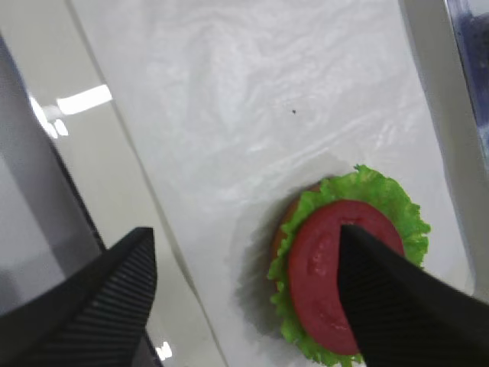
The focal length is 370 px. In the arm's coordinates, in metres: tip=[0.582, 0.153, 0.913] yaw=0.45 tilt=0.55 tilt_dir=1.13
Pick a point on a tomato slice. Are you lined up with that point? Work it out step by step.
Tomato slice: pixel (313, 255)
Spot straight below the gripper: (177, 213)
Gap right in the image ~ 0.067 m
Gap up in the image ~ -0.023 m
Image right, in the arm's axes = (cos(yaw), sin(yaw)) = (cos(0.45), sin(0.45)) = (0.900, 0.435)
Image up, in the arm's axes = (-sin(yaw), cos(yaw)) = (-0.435, 0.900)
Move = gap right * image right + gap up * image up = 0.067 * (0.900, 0.435) + (-0.023) * (-0.435, 0.900) = (0.070, 0.008) m
New position = tip + move = (0.582, 0.153) + (0.070, 0.008) = (0.652, 0.161) m
Length of the move = sqrt(0.070**2 + 0.008**2) = 0.070 m
Lined up (within 0.02 m)? 0.070 >= 0.02, so no
